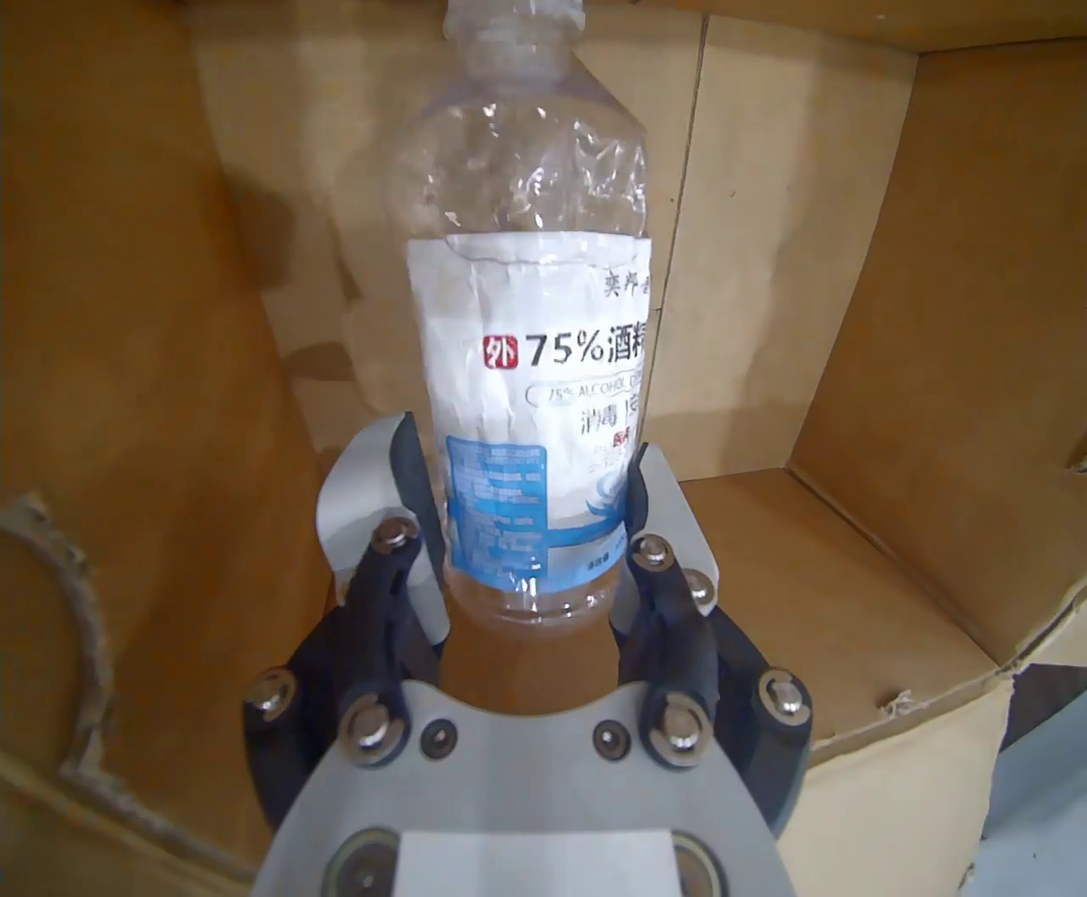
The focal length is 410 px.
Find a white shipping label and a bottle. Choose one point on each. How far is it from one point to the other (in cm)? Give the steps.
White shipping label: pixel (530, 325), depth ~ 8.3 cm
Bottle: pixel (519, 178), depth ~ 7.4 cm
Difference across the image ~ 2.5 cm
Depth difference = 8.3 - 7.4 = 0.9 cm
Straight-line distance = sqrt(difference across the image**2 + depth difference**2) = sqrt(2.5**2 + 0.9**2) = 2.7 cm
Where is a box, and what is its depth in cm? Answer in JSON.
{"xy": [866, 393], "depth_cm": 21.4}
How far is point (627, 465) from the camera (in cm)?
11.3
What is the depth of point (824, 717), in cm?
14.5
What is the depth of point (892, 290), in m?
0.191
